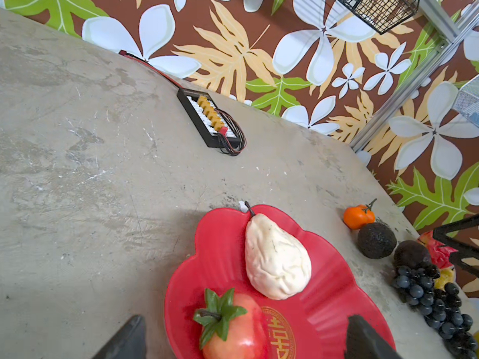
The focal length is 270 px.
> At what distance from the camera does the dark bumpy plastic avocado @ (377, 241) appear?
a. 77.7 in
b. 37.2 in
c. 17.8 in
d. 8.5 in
c.
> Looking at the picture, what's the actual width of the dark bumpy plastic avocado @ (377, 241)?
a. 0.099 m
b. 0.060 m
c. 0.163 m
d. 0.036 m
b.
